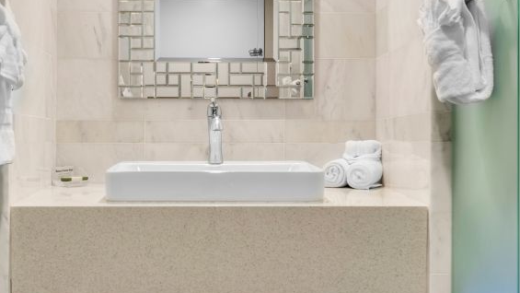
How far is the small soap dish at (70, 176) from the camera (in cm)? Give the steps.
Endpoints: (52, 176), (89, 176)
Physical size ≈ 13.0 cm
Size in pixels = 89 - 52 = 37 px
Focal length ≈ 730 px
Depth = focal length × physical size / size in pixels = 730 × 13.0 / 37 = 256.5 cm
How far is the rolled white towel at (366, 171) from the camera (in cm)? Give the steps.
Endpoints: (346, 176), (382, 176)
Physical size ≈ 11.9 cm
Size in pixels = 382 - 346 = 36 px
Depth = focal length × physical size / size in pixels = 730 × 11.9 / 36 = 241.3 cm
